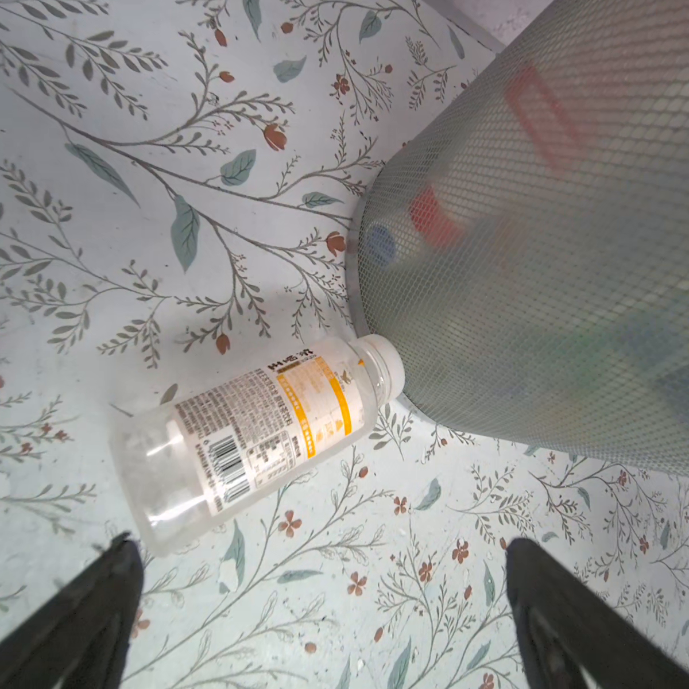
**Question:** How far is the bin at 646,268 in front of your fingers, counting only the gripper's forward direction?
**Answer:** 5.8 cm.

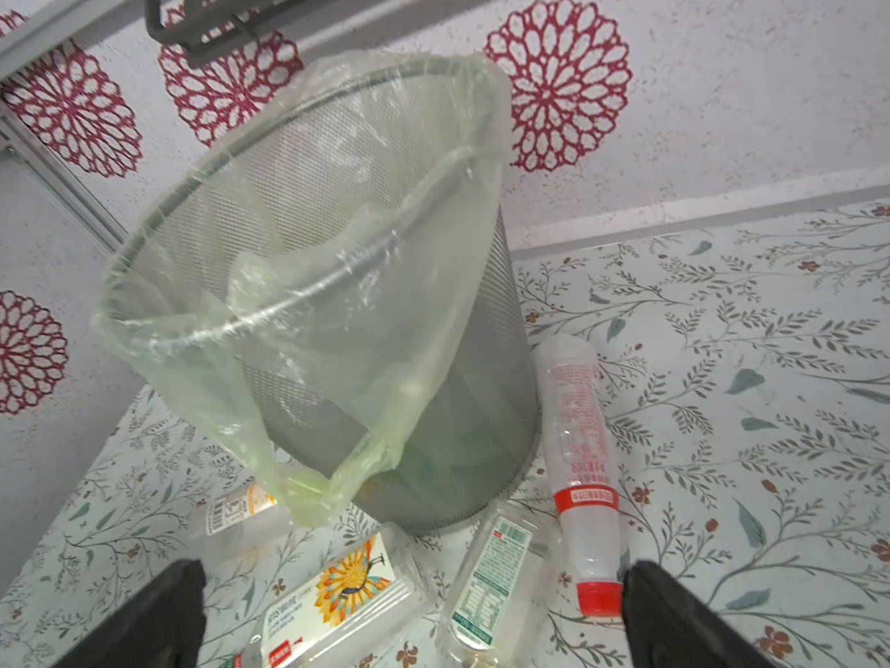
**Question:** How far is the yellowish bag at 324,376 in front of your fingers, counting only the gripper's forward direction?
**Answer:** 9.7 cm.

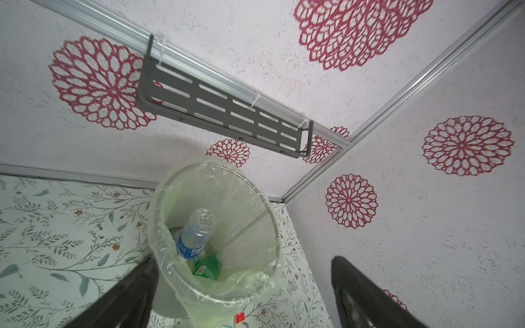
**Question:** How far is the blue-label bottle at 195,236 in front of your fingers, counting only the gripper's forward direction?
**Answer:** 25.5 cm.

